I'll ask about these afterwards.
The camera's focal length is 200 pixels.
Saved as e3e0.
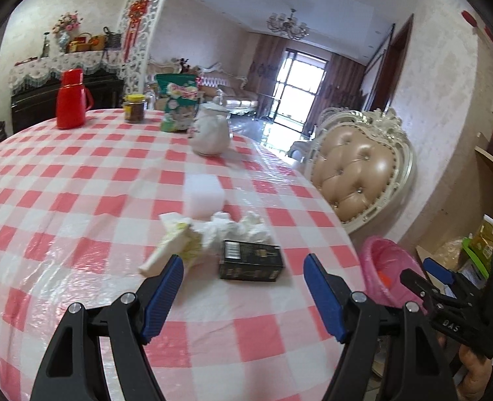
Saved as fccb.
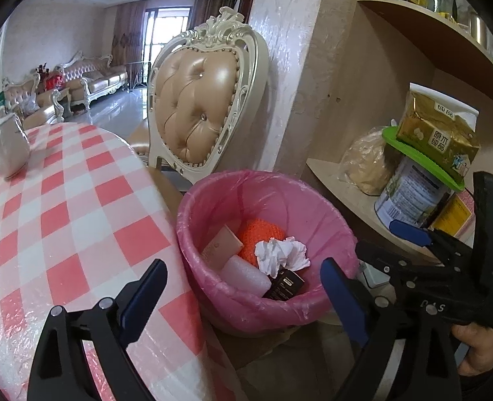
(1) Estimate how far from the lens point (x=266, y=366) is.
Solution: 0.67 metres
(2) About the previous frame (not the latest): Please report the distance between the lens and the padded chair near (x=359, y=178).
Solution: 0.65 metres
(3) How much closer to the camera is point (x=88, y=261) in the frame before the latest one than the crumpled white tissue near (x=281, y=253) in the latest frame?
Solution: 0.10 metres
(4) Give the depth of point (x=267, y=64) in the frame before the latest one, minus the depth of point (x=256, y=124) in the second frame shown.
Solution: 4.20 metres
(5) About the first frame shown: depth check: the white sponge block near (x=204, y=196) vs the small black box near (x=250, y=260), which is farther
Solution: the white sponge block
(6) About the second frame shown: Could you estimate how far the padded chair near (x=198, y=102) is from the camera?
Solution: 0.47 metres
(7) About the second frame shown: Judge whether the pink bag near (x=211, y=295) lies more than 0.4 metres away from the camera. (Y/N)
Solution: N
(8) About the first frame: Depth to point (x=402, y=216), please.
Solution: 0.53 metres
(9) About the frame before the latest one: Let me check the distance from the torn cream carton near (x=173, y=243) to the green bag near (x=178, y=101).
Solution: 0.57 metres
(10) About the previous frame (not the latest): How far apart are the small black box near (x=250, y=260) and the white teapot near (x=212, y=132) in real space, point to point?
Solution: 0.37 metres
